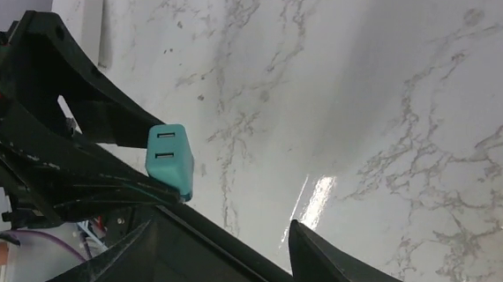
Does the plug at pixel (168, 159) appear on the left or right relative to the tool tip? Reply in plain English.
Answer: The plug at pixel (168, 159)? left.
How far ahead of your fingertips is the plug at pixel (168, 159), counting only the way the gripper faces? Reply in plain English.
Answer: 7.8 cm or so.
